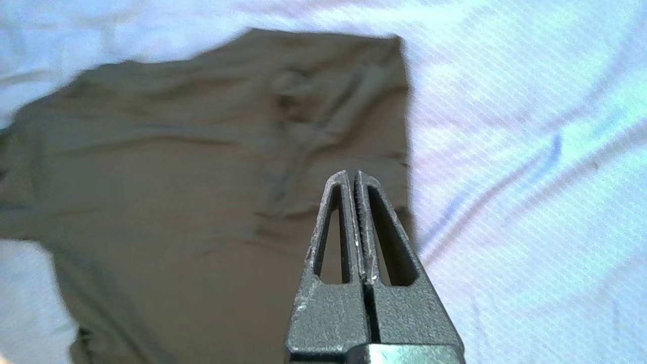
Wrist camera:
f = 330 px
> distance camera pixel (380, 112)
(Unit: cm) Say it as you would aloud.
thirty-six centimetres
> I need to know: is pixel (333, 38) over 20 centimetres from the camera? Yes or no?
yes
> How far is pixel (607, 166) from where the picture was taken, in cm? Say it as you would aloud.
thirty-three centimetres
